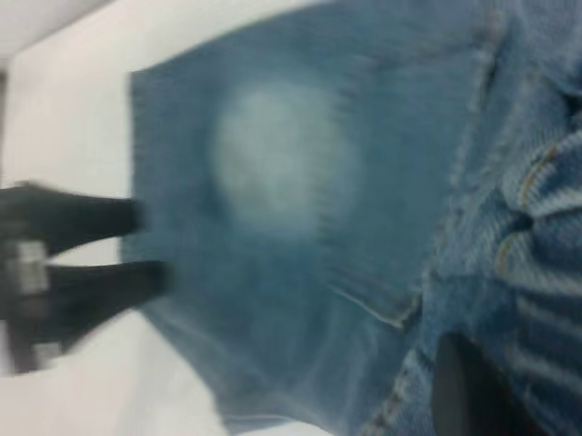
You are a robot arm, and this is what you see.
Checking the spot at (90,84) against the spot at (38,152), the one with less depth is the spot at (90,84).
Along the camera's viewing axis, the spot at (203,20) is 43.1 cm out.
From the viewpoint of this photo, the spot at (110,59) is 57.2 cm away.
